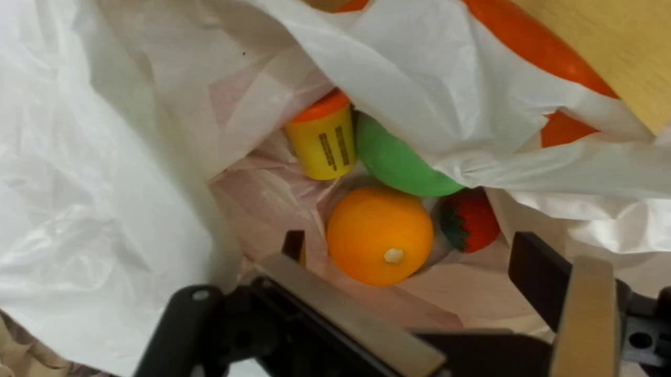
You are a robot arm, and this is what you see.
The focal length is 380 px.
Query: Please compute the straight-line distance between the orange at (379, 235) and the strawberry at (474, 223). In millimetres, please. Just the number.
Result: 80
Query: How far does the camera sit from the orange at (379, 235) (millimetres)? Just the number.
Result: 249
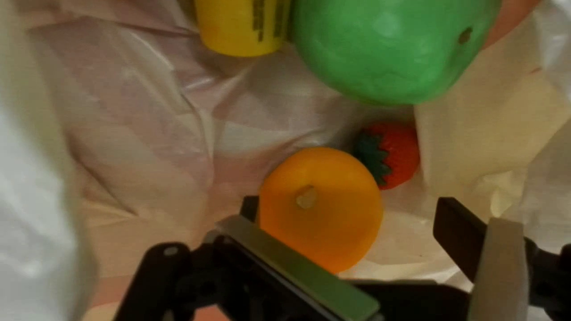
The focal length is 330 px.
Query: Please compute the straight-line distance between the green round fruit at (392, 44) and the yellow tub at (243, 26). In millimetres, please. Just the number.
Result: 53
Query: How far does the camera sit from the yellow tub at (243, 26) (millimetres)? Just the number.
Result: 119
